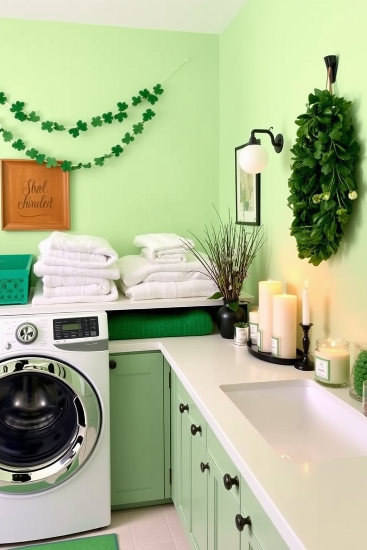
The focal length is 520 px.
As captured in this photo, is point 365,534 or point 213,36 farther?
point 213,36

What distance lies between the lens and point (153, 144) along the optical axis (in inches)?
122

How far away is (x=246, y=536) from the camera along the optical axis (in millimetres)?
1391

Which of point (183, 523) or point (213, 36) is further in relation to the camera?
point (213, 36)

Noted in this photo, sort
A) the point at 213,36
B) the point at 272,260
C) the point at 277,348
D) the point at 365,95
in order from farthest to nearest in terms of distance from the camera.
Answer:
the point at 213,36 → the point at 272,260 → the point at 277,348 → the point at 365,95

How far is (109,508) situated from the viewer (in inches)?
95.2

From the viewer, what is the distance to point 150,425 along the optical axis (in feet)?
8.30

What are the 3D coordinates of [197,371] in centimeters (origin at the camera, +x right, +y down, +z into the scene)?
(5, 37, 203)

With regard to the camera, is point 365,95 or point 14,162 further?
point 14,162

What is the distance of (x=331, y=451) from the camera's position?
5.57 feet

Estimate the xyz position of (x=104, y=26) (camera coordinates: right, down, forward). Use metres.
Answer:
(-0.45, -1.42, 2.98)

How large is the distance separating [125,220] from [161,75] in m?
0.88

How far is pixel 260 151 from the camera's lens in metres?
2.20

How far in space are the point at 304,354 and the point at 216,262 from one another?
64 cm

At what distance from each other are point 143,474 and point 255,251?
1205mm

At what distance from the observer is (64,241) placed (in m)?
2.47

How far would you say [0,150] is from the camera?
2908mm

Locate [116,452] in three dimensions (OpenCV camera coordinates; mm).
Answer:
(-323, 855, 2514)

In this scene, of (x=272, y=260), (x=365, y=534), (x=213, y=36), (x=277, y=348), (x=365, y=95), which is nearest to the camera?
(x=365, y=534)

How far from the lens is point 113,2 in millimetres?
2676

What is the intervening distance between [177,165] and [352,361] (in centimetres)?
177

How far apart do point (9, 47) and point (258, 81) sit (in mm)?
1389

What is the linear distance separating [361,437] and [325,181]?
86 cm
